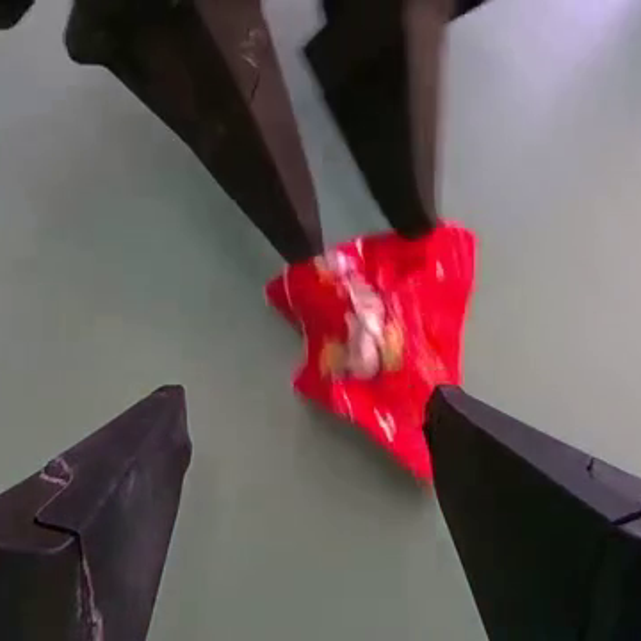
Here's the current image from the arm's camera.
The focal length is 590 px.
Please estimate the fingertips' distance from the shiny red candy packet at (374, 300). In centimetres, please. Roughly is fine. about 4 centimetres
